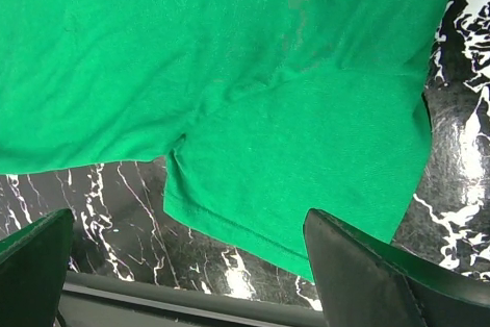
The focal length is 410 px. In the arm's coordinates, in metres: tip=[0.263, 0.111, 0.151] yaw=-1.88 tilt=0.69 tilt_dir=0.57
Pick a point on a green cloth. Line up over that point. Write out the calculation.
Green cloth: pixel (249, 45)
Going straight down, the gripper lands at: (309, 112)
Offset right in the image ≈ -0.043 m
Offset up in the image ≈ 0.038 m
Image right, in the arm's axes = (cos(yaw), sin(yaw)) = (cos(-1.88), sin(-1.88)) = (-0.304, -0.953)
Image up, in the arm's axes = (-sin(yaw), cos(yaw)) = (0.953, -0.304)
Move = offset right × image right + offset up × image up = -0.043 × (-0.304, -0.953) + 0.038 × (0.953, -0.304) = (0.049, 0.029) m
Goal = tip + move = (0.263, 0.111) + (0.049, 0.029) = (0.312, 0.140) m
Length of the move = √(0.049² + 0.029²) = 0.057 m
Lined up before the move (within 0.02 m)? 0.057 ≥ 0.02, so no
